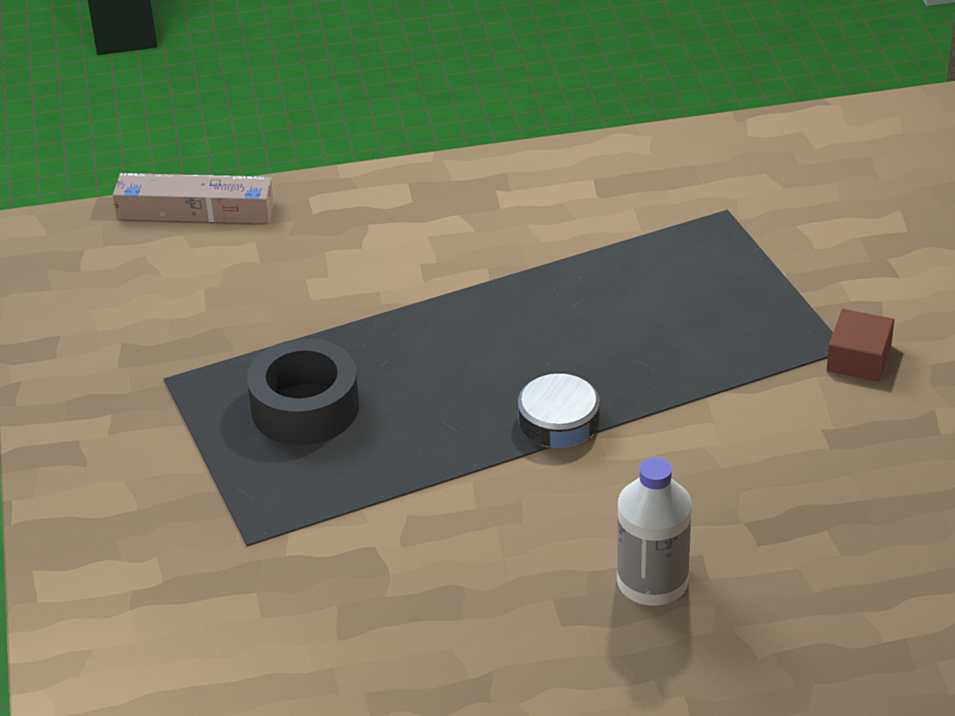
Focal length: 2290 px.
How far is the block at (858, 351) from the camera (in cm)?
257.6
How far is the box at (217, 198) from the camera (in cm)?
267.4
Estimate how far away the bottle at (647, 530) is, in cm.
216.3
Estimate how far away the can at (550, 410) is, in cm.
237.6
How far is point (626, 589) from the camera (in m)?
2.211
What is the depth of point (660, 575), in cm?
218.0
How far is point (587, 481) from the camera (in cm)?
233.8
